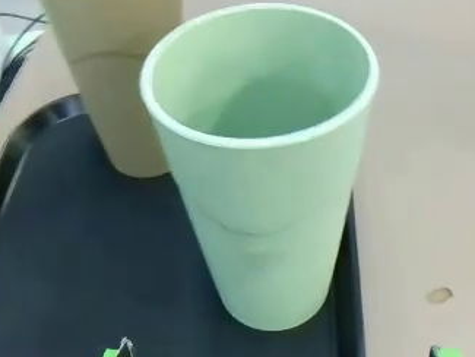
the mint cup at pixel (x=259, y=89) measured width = 75 mm
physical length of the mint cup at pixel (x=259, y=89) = 131 mm
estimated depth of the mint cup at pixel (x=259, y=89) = 243 mm
